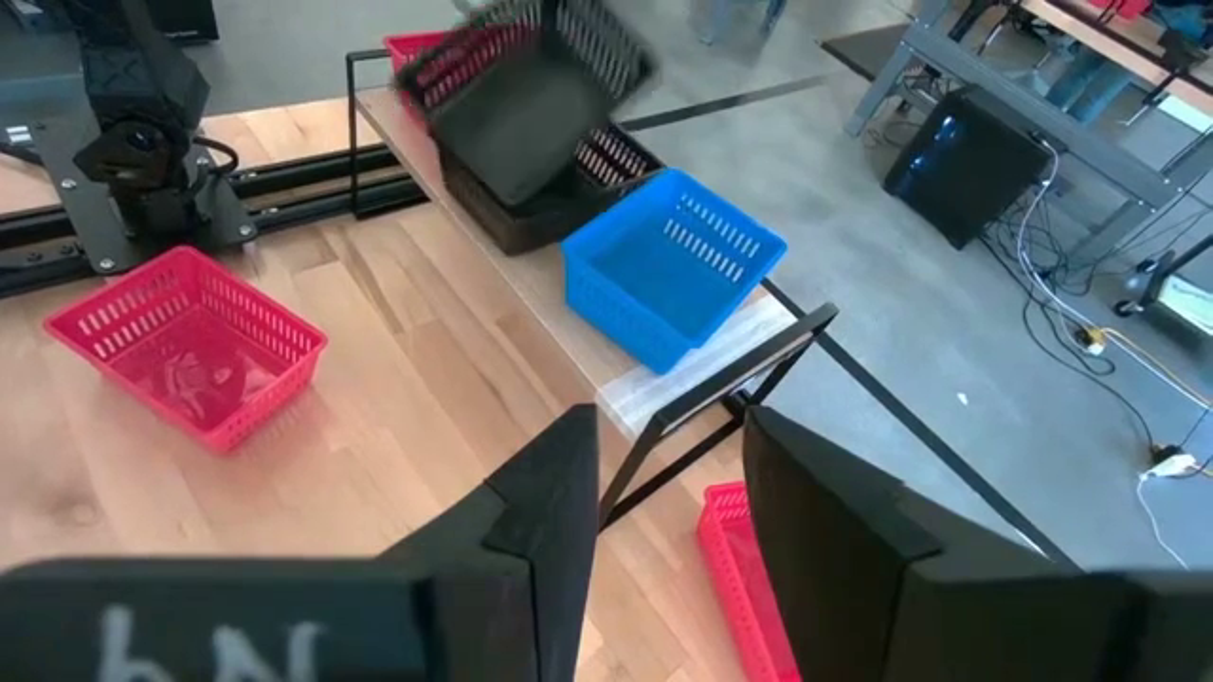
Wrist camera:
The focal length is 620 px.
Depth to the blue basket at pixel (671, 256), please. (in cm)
51.3 centimeters

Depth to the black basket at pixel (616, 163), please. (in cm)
54.8 centimeters

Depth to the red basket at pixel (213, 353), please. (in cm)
50.1 centimeters

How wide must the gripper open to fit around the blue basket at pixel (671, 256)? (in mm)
126 millimeters

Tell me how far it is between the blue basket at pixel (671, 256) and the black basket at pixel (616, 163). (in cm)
10.4 centimeters

